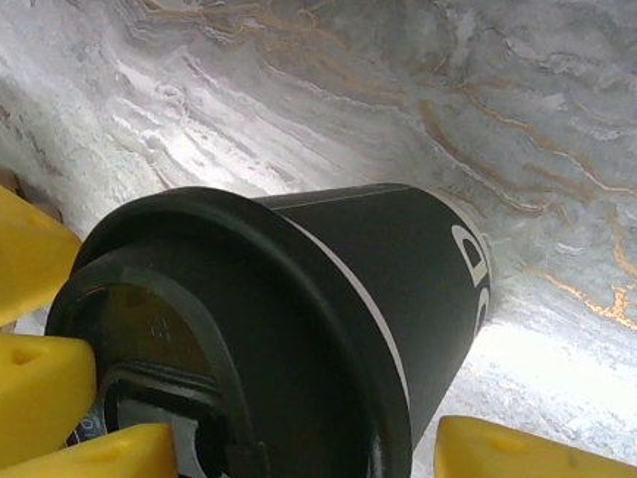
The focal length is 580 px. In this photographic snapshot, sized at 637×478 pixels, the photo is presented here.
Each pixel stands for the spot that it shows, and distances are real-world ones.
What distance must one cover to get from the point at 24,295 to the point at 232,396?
3.43 inches

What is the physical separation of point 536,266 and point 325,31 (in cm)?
11.0

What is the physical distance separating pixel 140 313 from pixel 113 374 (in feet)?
0.057

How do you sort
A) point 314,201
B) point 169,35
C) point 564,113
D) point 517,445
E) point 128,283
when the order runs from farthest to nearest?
point 169,35 > point 564,113 > point 314,201 > point 128,283 > point 517,445

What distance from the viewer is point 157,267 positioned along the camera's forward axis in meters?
0.100

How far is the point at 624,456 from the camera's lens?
18.4cm

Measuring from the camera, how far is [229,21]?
22.7 cm

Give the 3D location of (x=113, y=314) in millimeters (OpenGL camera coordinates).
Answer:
(-41, -15, -112)

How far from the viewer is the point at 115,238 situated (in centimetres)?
12.1

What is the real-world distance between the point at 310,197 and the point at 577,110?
0.086 metres

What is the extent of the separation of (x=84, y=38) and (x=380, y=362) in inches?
9.72

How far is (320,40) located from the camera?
208mm

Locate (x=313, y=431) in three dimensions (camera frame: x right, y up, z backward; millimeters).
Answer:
(-1, -32, -95)

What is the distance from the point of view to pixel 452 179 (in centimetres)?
19.3

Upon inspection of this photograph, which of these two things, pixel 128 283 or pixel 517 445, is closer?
pixel 517 445

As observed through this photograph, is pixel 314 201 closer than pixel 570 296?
Yes

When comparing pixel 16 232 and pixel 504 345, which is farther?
pixel 504 345

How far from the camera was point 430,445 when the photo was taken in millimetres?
222

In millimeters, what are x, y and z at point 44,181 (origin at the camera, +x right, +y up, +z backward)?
(-155, 33, -319)

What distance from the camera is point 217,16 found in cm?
23.0

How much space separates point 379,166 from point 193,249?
114 mm

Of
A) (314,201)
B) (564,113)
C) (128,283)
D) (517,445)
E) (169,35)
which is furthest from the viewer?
(169,35)

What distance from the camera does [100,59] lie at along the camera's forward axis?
27.2 centimetres
